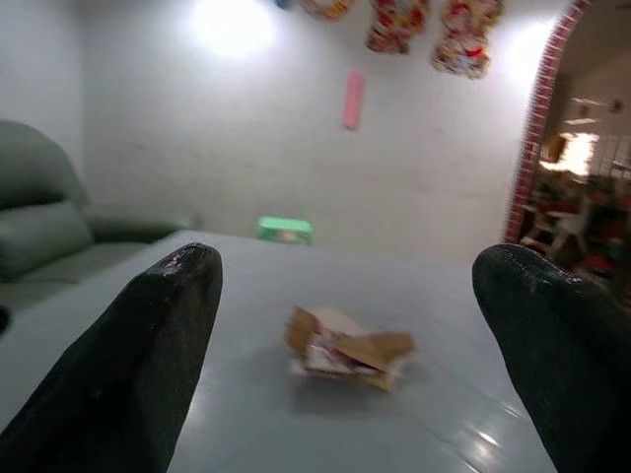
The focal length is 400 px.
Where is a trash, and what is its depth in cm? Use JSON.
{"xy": [331, 345], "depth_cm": 45.3}
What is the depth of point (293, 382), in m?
0.42
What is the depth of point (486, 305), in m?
0.10
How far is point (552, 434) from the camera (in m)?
0.07
